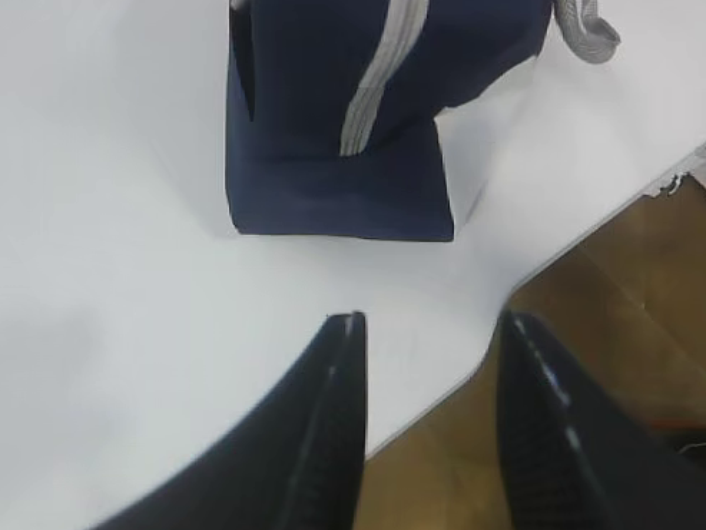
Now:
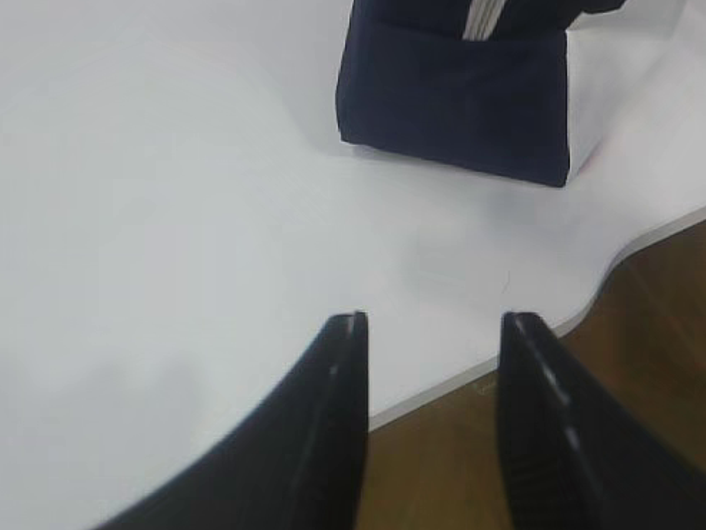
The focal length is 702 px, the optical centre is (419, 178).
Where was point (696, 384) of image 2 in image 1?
[595, 289]
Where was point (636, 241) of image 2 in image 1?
[521, 280]
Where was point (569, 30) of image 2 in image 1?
[436, 117]
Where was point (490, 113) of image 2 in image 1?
[376, 199]
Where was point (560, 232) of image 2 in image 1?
[454, 285]
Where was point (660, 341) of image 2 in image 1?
hidden
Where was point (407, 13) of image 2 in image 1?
[283, 145]
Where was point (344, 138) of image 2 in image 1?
[239, 231]
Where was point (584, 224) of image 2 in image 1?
[474, 272]
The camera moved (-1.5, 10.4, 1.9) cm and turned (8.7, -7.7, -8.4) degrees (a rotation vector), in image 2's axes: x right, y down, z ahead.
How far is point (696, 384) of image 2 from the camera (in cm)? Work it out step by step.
In image 1: (595, 289)
Lens distortion: small
With the camera's turn undone = (595, 289) rotated by (-8.7, 7.7, 8.4) degrees = (680, 444)
Disparity in y = 444 - 384 = 60 px
Pixels from centre = 444 - 178 = 266 px
Depth = (focal length * move down - pixels from centre * move ahead) / disparity = (702 * 10.4 - 266 * 1.9) / 60 = (7300.8 - 505.4) / 60 = 6795.4 / 60 = 113.3 cm
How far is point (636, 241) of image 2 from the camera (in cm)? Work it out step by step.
In image 1: (521, 280)
Lens distortion: small
With the camera's turn undone = (521, 280) rotated by (-8.7, 7.7, 8.4) degrees = (600, 419)
Disparity in y = 419 - 241 = 178 px
Pixels from centre = 419 - 178 = 241 px
Depth = (focal length * move down - pixels from centre * move ahead) / disparity = (702 * 10.4 - 241 * 1.9) / 178 = (7300.8 - 457.9) / 178 = 6842.9 / 178 = 38.4 cm
